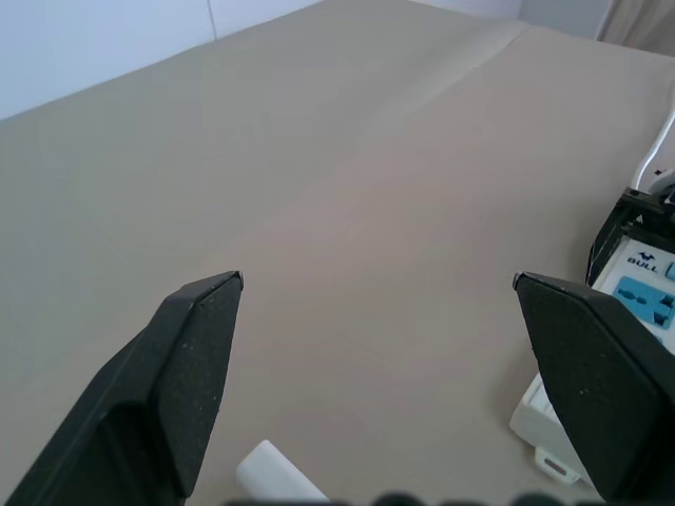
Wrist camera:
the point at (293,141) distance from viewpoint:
46 cm
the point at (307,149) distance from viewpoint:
45 cm
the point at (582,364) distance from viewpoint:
7 cm
